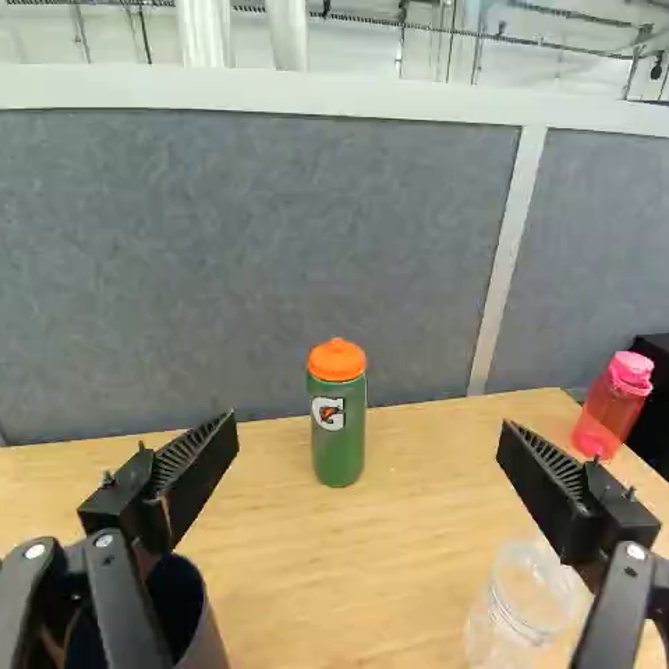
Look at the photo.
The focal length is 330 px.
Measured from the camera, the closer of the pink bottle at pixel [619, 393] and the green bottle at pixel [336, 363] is the green bottle.
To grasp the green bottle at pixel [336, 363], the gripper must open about 0.07 meters.
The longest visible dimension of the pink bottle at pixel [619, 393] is 0.18 meters.
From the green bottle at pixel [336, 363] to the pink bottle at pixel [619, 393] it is 0.41 meters.
